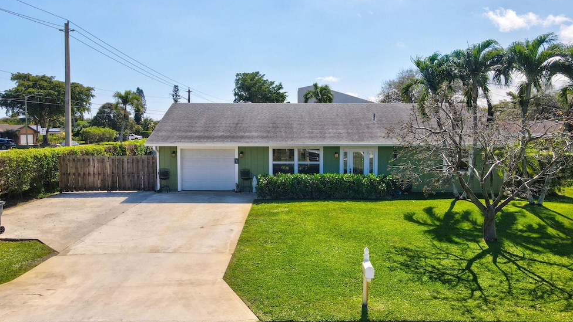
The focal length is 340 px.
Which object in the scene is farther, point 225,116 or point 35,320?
point 225,116

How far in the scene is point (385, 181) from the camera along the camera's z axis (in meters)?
12.6

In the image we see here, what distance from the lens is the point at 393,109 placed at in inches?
660

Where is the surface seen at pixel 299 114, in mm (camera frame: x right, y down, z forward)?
(637, -2268, 16378)

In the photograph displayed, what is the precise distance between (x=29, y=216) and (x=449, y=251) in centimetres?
1154

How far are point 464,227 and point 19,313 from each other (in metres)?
9.59

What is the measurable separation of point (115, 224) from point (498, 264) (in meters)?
9.31

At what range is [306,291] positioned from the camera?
5373mm

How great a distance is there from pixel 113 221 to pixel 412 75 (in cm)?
3781

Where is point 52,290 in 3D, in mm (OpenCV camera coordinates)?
(-3829, 2122, 5538)

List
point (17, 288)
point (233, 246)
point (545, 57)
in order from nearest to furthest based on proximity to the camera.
point (17, 288)
point (233, 246)
point (545, 57)

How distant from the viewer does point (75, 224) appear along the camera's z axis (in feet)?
30.7

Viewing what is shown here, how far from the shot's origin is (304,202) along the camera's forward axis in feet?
38.6

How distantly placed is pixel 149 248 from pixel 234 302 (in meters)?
3.31

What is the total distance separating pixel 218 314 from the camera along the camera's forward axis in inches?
190

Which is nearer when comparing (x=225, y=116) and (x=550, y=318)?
(x=550, y=318)

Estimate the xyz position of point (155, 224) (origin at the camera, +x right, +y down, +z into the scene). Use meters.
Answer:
(-3.65, 1.77, 9.40)

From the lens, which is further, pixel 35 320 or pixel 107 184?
pixel 107 184

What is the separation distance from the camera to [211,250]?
291 inches

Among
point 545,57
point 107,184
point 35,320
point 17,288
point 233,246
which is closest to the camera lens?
point 35,320

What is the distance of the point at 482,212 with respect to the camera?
782 cm

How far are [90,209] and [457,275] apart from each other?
35.2 feet

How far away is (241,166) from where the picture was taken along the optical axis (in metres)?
14.2
